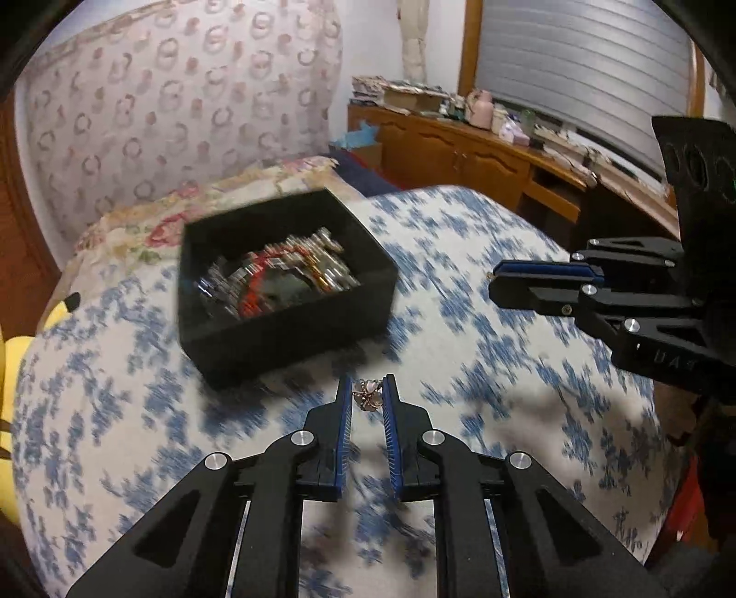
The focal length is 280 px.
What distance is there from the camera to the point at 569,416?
0.158 meters

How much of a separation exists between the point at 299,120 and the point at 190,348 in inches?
83.61

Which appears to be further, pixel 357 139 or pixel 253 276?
pixel 357 139

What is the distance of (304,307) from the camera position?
14.3cm

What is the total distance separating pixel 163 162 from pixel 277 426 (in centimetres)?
203.1

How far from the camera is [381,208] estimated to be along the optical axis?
0.323 m

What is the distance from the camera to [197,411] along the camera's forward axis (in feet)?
0.486

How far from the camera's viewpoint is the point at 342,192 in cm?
102.0

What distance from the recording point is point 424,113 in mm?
1368

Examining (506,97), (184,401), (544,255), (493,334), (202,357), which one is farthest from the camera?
(506,97)

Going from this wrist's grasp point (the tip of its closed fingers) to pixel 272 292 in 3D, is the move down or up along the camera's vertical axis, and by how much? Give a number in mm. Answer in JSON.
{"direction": "up", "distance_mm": 49}

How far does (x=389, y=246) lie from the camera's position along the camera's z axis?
10.70 inches

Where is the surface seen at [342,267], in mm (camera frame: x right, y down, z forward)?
(-19, -35, 219)

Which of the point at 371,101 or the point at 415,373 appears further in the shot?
the point at 371,101

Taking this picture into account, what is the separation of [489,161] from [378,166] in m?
0.847

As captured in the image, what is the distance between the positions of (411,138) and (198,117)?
4.569 feet

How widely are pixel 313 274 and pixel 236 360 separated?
8.2cm

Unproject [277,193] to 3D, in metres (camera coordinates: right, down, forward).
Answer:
(-0.351, -0.465, 1.004)

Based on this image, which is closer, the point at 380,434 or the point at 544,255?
the point at 380,434

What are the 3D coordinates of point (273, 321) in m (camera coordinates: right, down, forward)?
(-0.048, 0.005, 0.140)

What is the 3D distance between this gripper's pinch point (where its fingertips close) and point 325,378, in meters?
0.051

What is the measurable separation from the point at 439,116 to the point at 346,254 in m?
1.683

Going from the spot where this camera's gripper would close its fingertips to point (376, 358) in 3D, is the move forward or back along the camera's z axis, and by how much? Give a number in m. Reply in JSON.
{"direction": "forward", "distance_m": 0.056}

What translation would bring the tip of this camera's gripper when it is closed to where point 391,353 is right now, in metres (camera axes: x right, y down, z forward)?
(0.017, -0.007, 0.059)

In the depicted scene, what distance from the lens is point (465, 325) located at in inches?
8.25

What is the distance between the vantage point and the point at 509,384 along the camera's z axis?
17.6 centimetres

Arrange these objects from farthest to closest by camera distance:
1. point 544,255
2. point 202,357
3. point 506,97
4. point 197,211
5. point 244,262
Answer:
point 506,97
point 197,211
point 544,255
point 244,262
point 202,357
